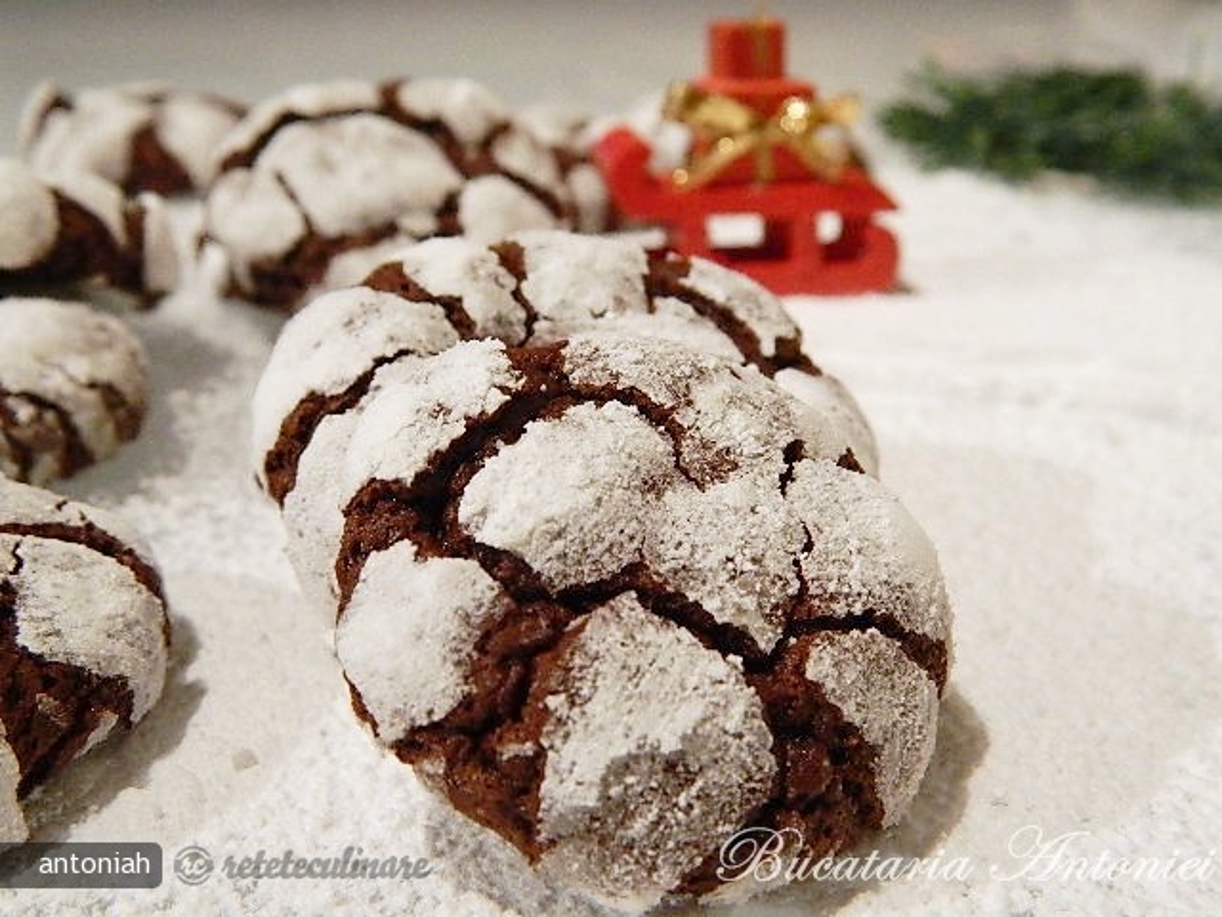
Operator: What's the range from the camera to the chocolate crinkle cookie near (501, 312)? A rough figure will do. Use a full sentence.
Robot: Relative to the camera, the chocolate crinkle cookie near (501, 312) sits at a depth of 16 cm.
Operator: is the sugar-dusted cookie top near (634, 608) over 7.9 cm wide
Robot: no
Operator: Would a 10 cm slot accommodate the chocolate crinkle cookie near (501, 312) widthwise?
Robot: yes
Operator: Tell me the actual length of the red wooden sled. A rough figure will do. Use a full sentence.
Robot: At full length, the red wooden sled measures close to 4 cm.
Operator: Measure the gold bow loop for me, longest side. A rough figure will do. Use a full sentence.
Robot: The physical length of the gold bow loop comes to roughly 3 cm.
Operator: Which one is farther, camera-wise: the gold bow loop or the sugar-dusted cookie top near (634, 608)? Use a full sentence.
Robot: In terms of distance to the camera, between the gold bow loop and the sugar-dusted cookie top near (634, 608) the larger belongs to the gold bow loop.
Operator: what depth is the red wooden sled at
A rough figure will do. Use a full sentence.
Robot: The photo places the red wooden sled at a depth of 24 cm.
